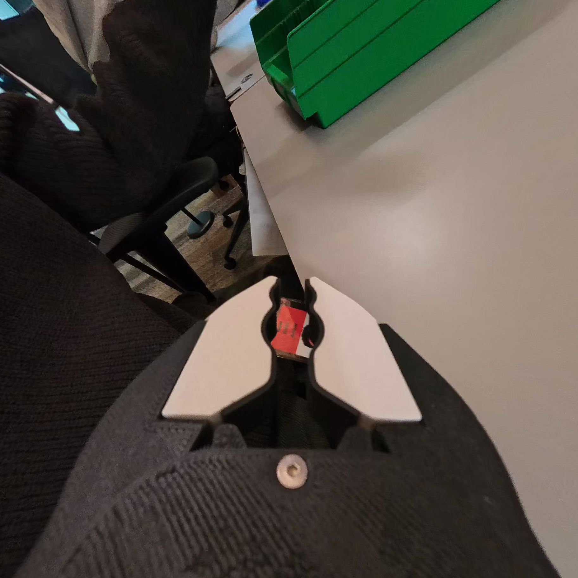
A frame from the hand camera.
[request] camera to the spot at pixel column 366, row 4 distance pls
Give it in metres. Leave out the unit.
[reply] 0.249
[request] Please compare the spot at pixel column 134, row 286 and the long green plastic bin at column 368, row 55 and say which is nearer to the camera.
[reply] long green plastic bin at column 368, row 55
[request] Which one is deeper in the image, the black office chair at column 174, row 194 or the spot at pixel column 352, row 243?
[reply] black office chair at column 174, row 194
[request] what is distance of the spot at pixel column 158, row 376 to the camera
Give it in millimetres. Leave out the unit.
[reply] 74
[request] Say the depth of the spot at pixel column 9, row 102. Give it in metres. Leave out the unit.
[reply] 0.249
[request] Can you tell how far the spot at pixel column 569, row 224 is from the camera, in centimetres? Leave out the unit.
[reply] 14.9
